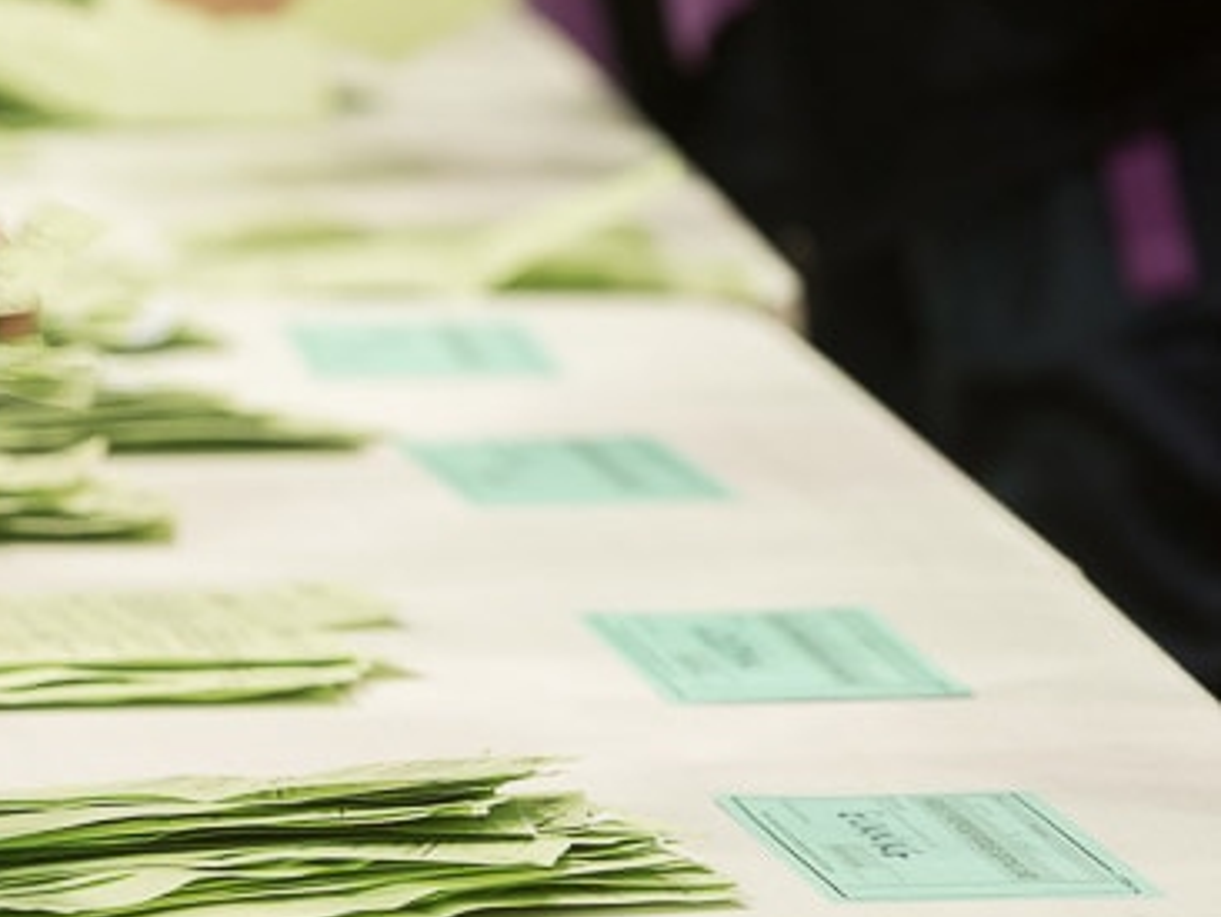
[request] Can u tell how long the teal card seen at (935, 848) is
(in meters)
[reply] 0.13 m
